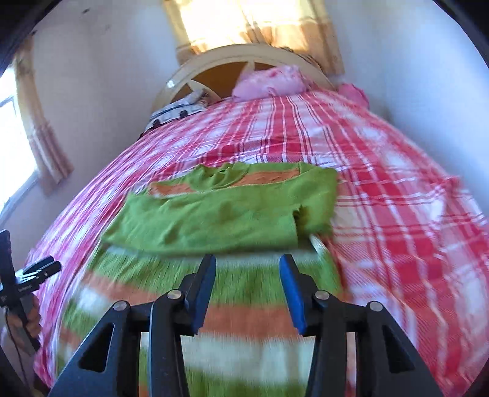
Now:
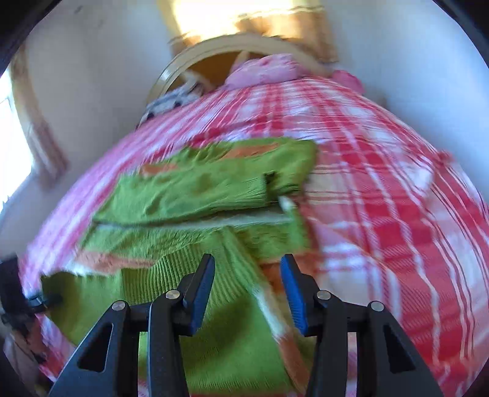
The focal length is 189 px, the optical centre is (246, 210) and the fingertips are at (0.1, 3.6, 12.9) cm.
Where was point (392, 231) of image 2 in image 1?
[410, 267]
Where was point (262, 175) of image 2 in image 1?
[291, 211]
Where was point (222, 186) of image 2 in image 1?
[246, 218]
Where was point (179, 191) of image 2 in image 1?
[198, 220]
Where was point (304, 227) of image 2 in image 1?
[333, 267]
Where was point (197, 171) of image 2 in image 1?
[215, 197]
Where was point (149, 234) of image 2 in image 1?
[169, 265]
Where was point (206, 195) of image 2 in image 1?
[231, 229]
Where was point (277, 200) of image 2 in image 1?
[308, 239]
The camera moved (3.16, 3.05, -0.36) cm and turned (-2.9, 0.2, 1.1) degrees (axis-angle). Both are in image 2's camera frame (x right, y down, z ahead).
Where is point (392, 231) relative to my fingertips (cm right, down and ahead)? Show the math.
Same point in image 1: (410, 267)
Lens distortion: too large to triangulate
Depth ≈ 14.1 cm
Right of the camera ≈ 14.1 cm
Down from the camera ≈ 2.0 cm
Offset = (right, down, depth) - fingertips = (14.1, 2.0, 14.1) - (0.1, 3.6, 12.9) = (14.0, -1.6, 1.2) cm
Between the fingers? no
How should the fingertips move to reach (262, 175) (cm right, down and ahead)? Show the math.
Same point in image 1: (291, 211)
Lens distortion: small
Without the rotation = (291, 211) rotated by (2.9, -0.2, -1.1) degrees = (290, 201)
Parallax in x = 290 - 262 = 28 px
Pixels from centre = 290 - 246 = 44 px
Depth = (focal length × move right - pixels from centre × move ahead) / parallax = (189 × 3.16 - 44 × (-0.36)) / 28 = (597.24 - (-15.84)) / 28 = 613.08 / 28 = 21.9 cm
Right of the camera = (x - centre x) × depth / focal length = (262 - 246) × 21.9 / 189 = 1.9 cm
Down from the camera = (y - centre y) × depth / focal length = (175 - 210) × 21.9 / 189 = -4.1 cm
Offset = (right, down, depth) - fingertips = (1.9, -4.1, 21.9) - (0.1, 3.6, 12.9) = (1.8, -7.7, 9.0) cm
Between the fingers? no
